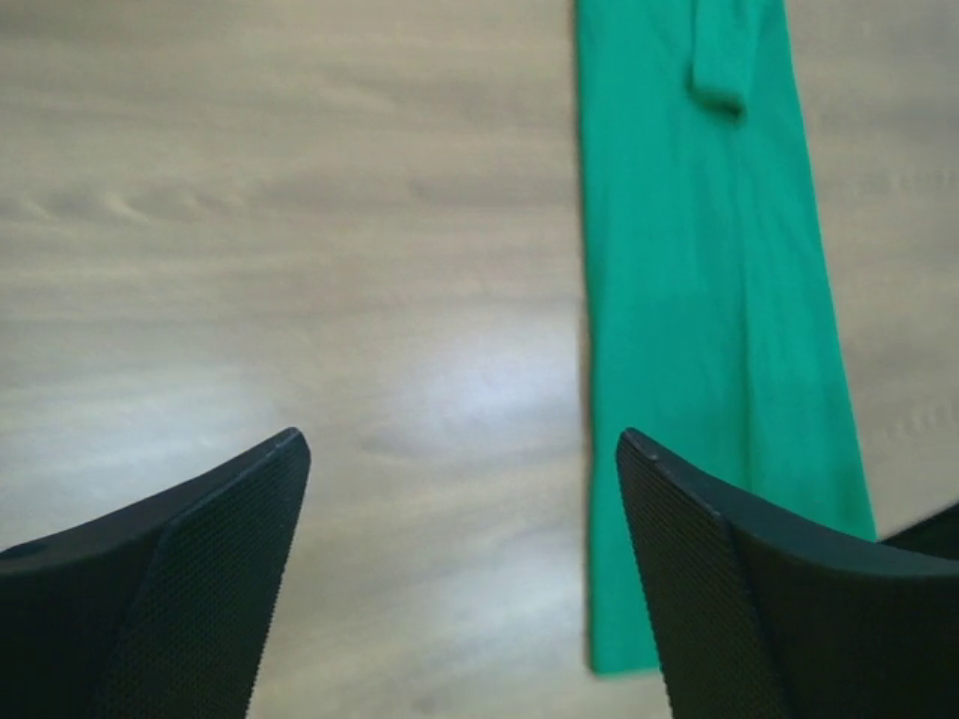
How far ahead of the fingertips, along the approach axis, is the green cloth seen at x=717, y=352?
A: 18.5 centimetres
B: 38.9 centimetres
A: 18.5 centimetres
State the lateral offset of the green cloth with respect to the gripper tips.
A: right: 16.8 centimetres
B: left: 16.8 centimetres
A: right: 16.8 centimetres
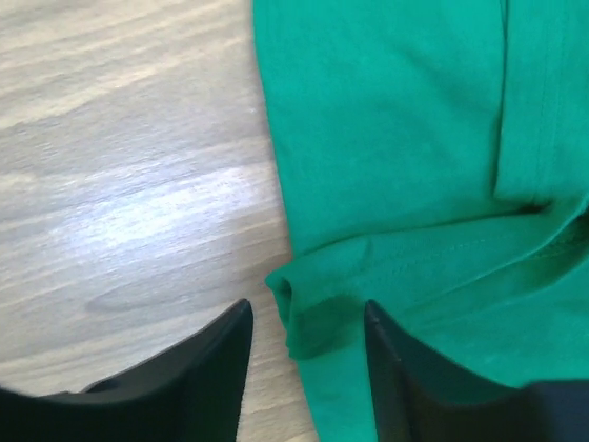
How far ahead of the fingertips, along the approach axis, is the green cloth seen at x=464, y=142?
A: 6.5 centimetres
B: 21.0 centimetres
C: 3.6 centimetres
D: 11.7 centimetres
A: 6.5 centimetres
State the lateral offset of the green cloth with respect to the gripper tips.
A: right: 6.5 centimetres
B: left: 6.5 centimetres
A: right: 6.5 centimetres
